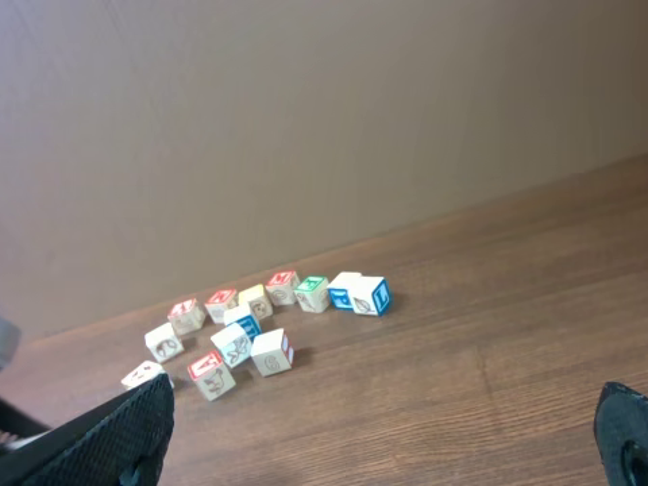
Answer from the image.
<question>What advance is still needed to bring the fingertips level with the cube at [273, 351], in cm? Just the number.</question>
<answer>25.6</answer>
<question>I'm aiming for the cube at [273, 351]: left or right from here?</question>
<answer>left</answer>
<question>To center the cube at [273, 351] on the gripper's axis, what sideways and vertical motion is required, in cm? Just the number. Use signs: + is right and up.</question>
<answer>[-10.6, -19.2]</answer>
